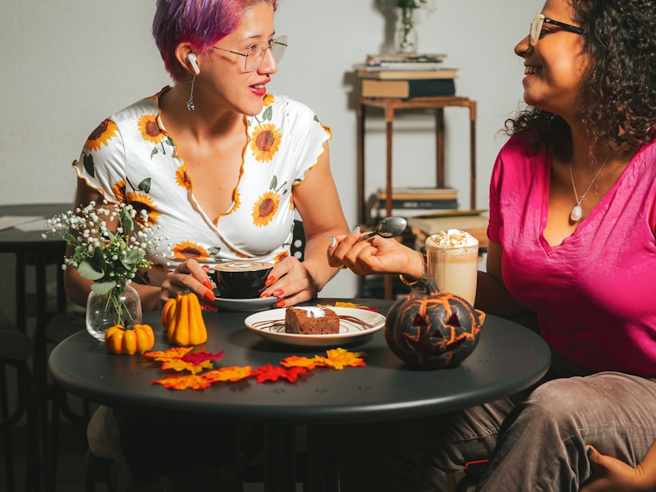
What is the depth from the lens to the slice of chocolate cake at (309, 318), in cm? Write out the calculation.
Opposite edges: (284, 320), (339, 320)
Actual size across the view ~ 8.6 cm
Size in pixels = 339 - 284 = 55 px
Focal length ~ 930 px
Depth = focal length * actual size / size in pixels = 930 * 8.6 / 55 = 145.4 cm
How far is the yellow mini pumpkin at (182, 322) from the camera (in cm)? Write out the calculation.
Opposite edges: (185, 292), (185, 346)
Actual size across the view ~ 8.6 cm
Size in pixels = 346 - 292 = 54 px
Depth = focal length * actual size / size in pixels = 930 * 8.6 / 54 = 148.1 cm
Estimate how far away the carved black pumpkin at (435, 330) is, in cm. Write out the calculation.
Opposite edges: (391, 306), (472, 353)
Actual size across the view ~ 13.4 cm
Size in pixels = sqrt((472 - 391)**2 + (353 - 306)**2) = 94 px
Depth = focal length * actual size / size in pixels = 930 * 13.4 / 94 = 132.6 cm
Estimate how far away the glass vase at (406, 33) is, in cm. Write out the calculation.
Opposite edges: (406, 8), (406, 53)
Actual size across the view ~ 17.2 cm
Size in pixels = 53 - 8 = 45 px
Depth = focal length * actual size / size in pixels = 930 * 17.2 / 45 = 355.5 cm
